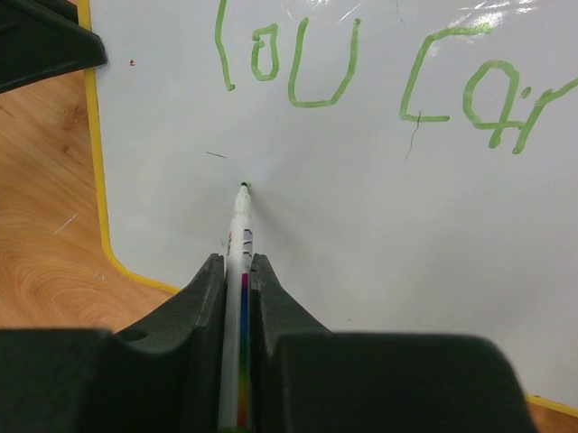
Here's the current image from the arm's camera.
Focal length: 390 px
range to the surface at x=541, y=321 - 8.1 inches
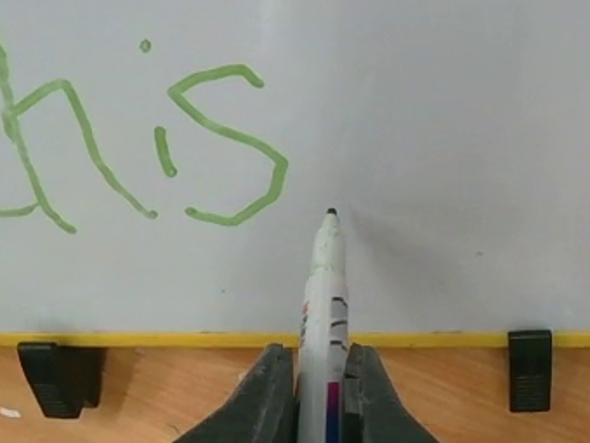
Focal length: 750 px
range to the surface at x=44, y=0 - 7.5 inches
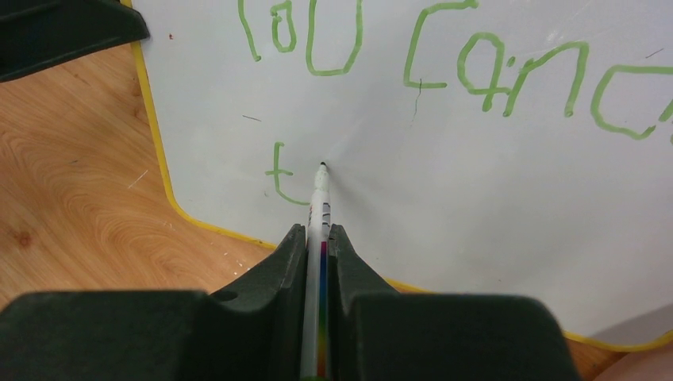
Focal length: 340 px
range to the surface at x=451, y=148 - 6.8 inches
